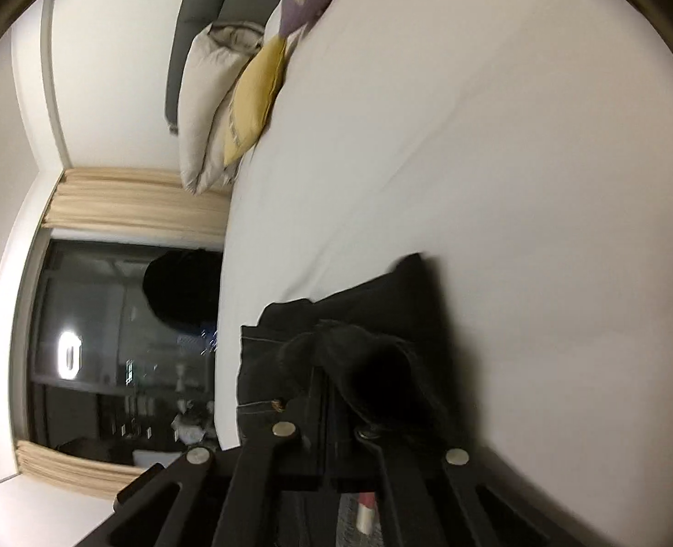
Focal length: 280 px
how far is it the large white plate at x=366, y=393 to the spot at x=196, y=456 There isn't a large white plate in this view.
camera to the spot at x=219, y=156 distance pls around 53.8 in
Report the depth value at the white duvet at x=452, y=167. around 4.0 in
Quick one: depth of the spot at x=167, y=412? around 95.9 in
